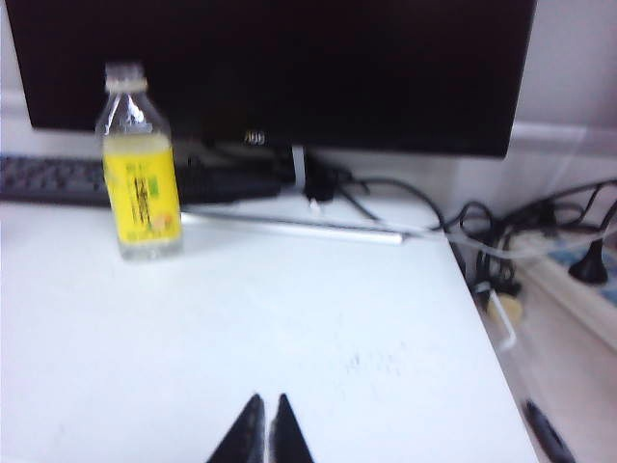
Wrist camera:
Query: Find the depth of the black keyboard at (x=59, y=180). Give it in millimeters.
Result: 525 millimeters
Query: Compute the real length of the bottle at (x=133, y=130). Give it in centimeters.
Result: 16.6 centimeters
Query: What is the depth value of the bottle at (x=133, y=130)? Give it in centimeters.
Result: 35.4 centimeters
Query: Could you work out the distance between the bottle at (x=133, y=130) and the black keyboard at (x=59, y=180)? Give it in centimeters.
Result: 23.4 centimeters
